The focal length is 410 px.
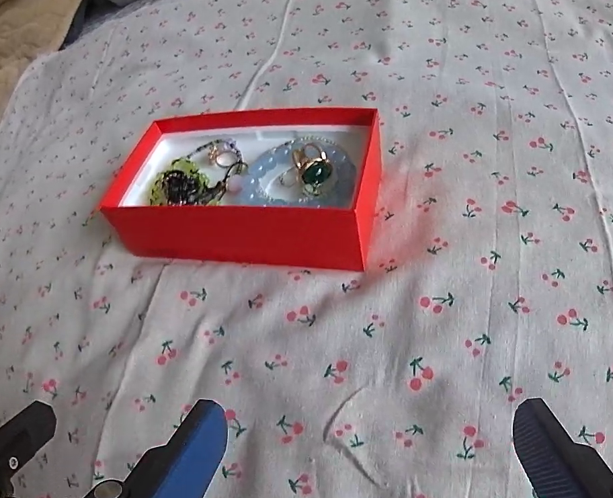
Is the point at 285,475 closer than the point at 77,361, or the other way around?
the point at 285,475

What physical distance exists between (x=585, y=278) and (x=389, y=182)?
5.95 inches

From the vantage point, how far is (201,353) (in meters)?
0.246

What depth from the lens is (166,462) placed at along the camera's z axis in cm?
8.1

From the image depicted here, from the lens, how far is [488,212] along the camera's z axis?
252mm

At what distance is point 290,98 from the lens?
1.214 feet

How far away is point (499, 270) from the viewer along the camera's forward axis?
22.4 cm

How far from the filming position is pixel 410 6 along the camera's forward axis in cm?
40.8

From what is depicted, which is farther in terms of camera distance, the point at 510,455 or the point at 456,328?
the point at 456,328

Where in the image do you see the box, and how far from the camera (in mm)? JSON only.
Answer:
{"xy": [244, 236], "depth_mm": 253}

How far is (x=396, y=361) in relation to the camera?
0.699ft

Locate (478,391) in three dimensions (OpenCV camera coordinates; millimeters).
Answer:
(87, 72, 188)

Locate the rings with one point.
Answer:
(311, 165)

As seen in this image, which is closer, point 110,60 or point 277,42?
point 277,42

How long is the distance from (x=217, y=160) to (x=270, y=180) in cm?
5.1

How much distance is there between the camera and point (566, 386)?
0.573ft

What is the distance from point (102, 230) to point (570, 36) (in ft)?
1.666

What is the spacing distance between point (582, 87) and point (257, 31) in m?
0.373

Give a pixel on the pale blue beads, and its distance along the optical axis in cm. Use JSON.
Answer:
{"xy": [265, 175], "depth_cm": 27.4}

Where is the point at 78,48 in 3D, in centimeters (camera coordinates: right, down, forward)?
(-41.1, -35.5, 58.5)

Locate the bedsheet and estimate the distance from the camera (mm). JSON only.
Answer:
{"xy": [520, 255], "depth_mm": 225}
